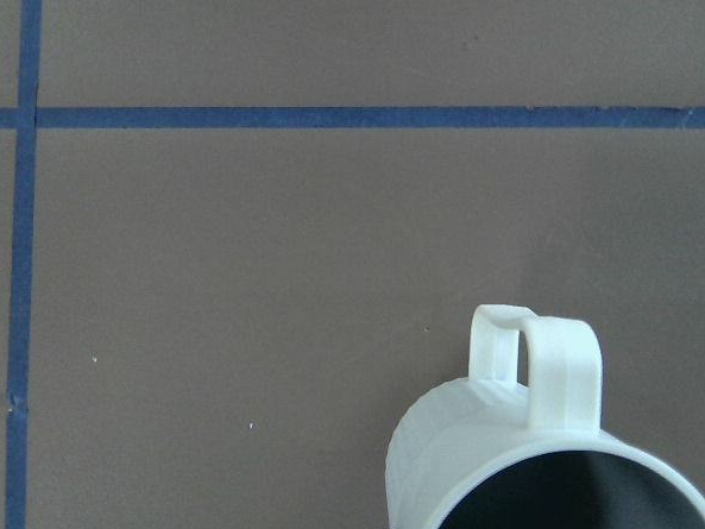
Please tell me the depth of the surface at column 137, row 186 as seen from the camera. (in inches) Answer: Approximately 10.4 inches
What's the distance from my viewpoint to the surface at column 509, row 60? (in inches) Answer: Approximately 9.9 inches
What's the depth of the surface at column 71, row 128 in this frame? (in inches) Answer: Approximately 10.5 inches
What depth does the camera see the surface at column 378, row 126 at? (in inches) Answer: Approximately 10.1 inches
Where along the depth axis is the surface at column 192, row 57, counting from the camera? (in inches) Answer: Approximately 10.4 inches
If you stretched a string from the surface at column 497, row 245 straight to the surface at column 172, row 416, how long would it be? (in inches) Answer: Approximately 6.7 inches
